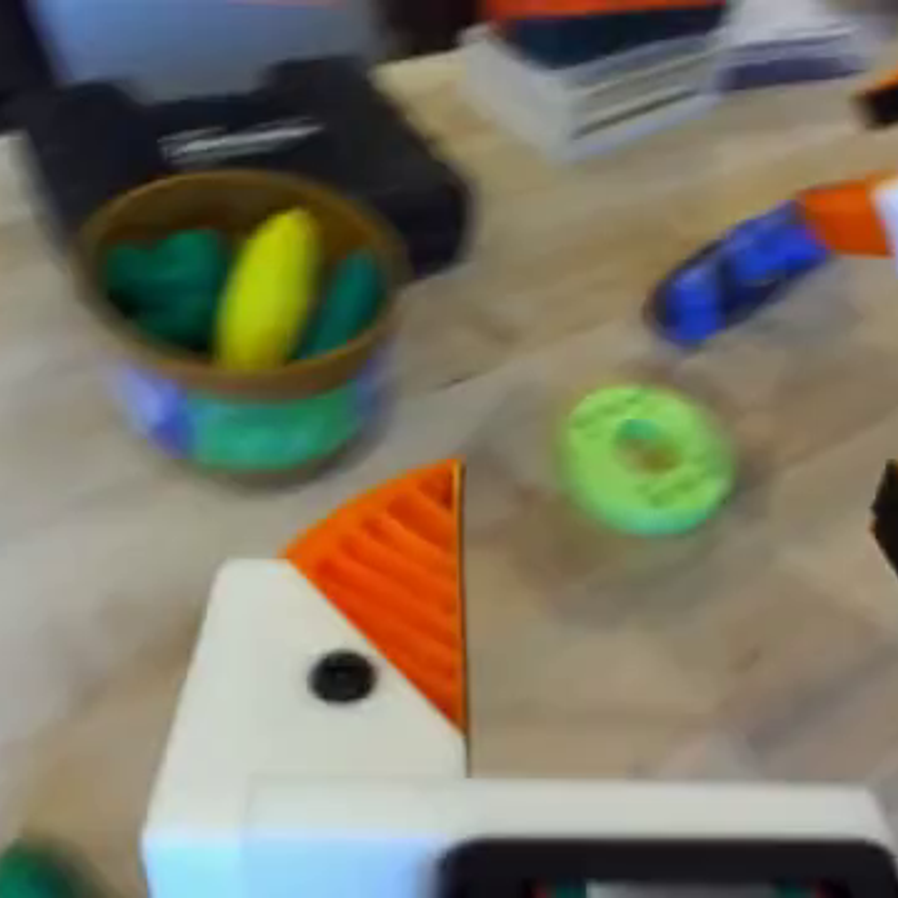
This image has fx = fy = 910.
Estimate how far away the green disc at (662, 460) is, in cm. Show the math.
Real size: about 9.3 cm
Edge pixels: (562, 460), (734, 460)
Size in the image = 734 - 562 = 172 px
Distance = focal length * real size / size in the image = 910 * 9.3 / 172 = 49.2 cm
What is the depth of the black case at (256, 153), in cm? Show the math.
Real size: about 24.0 cm
Edge pixels: (26, 133), (458, 172)
Size in the image = sqrt((458 - 26)^2 + (172 - 133)^2) = 434 px
Distance = focal length * real size / size in the image = 910 * 24.0 / 434 = 50.3 cm
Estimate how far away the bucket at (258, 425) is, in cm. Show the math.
Real size: about 12.7 cm
Edge pixels: (80, 295), (385, 349)
Size in the image = sqrt((385 - 80)^2 + (349 - 295)^2) = 310 px
Distance = focal length * real size / size in the image = 910 * 12.7 / 310 = 37.3 cm
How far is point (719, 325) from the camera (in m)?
0.552
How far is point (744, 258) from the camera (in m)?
0.550
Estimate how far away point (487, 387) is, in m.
0.511
